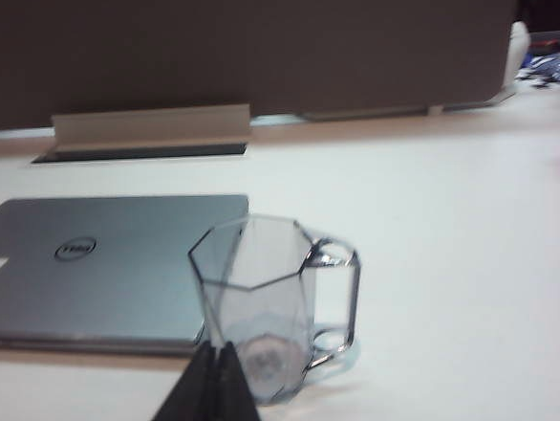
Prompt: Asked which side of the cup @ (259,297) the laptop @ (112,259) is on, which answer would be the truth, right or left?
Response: left

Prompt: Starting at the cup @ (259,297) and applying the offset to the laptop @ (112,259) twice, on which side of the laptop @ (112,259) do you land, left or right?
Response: left

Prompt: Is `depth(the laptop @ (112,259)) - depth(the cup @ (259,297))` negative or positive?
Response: positive

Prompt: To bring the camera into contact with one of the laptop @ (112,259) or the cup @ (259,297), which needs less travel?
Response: the cup

